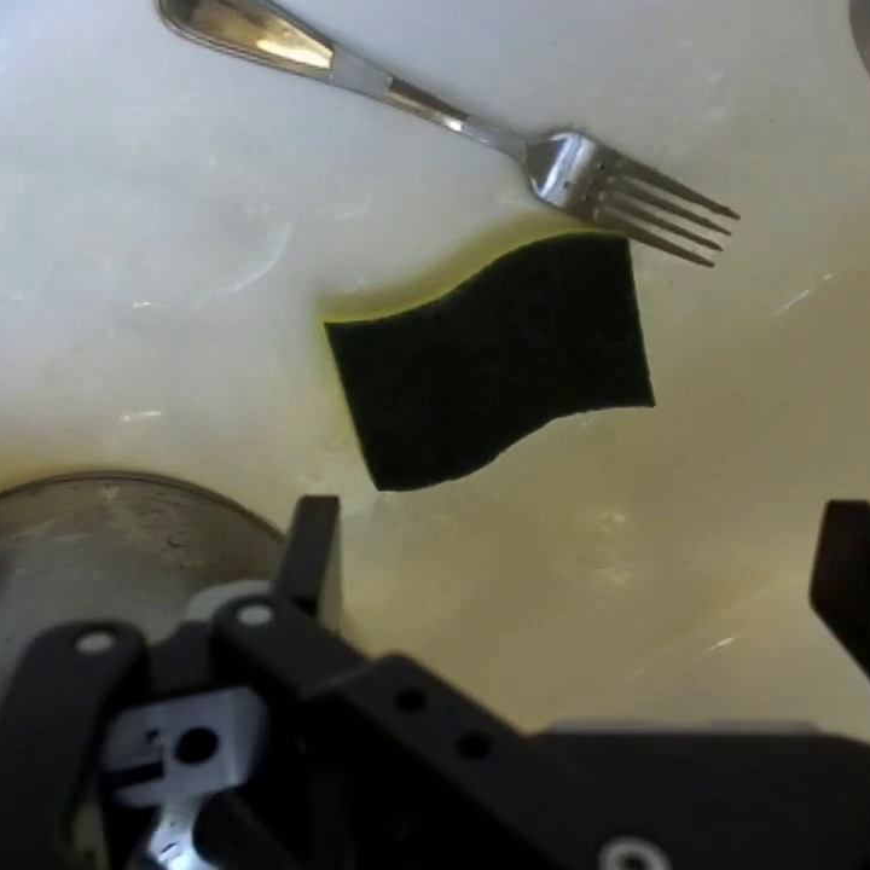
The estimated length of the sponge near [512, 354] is 119 millimetres.
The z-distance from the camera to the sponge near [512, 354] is 346 millimetres.
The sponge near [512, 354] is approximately 67 millimetres in width.
